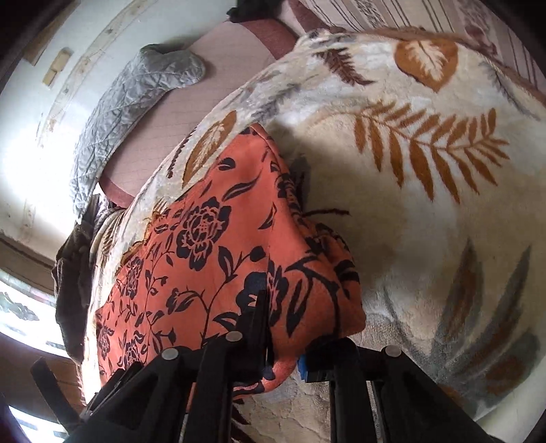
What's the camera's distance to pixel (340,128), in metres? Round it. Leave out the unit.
0.16
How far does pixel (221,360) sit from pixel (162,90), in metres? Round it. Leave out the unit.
0.60
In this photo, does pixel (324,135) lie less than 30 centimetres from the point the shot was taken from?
yes
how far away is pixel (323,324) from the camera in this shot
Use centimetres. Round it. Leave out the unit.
8
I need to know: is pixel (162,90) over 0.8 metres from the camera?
no
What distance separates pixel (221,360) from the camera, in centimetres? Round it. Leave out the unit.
6
